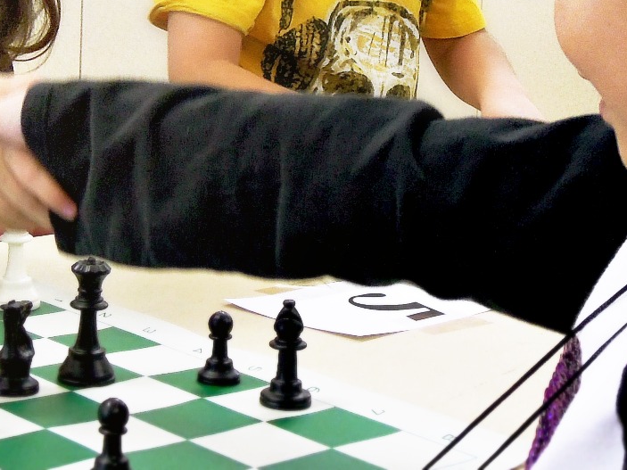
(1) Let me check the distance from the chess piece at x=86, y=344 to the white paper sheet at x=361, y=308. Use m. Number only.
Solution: 0.27
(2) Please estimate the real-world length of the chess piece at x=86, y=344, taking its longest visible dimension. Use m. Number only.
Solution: 0.08
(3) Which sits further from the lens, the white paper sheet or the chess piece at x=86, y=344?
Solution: white paper sheet
